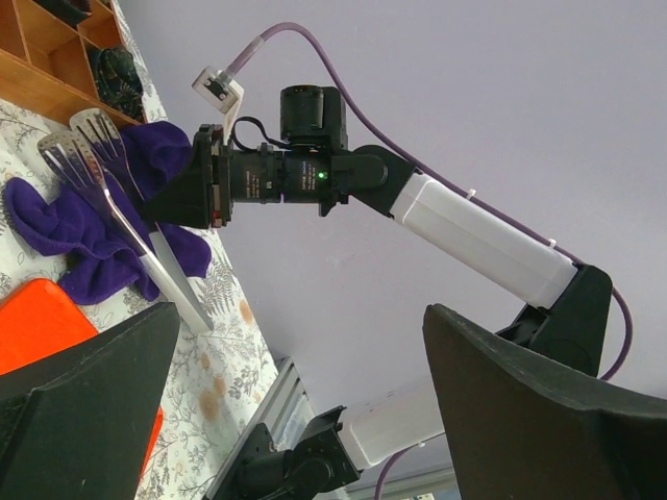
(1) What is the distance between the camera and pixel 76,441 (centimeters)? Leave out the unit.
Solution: 8.1
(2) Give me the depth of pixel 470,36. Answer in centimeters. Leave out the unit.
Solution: 71.7
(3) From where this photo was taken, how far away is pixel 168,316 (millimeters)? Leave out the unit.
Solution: 136
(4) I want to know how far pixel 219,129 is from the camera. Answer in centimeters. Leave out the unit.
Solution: 44.8
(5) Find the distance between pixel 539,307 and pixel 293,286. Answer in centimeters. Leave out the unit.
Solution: 46.4
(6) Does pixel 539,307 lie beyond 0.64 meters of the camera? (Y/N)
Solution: N
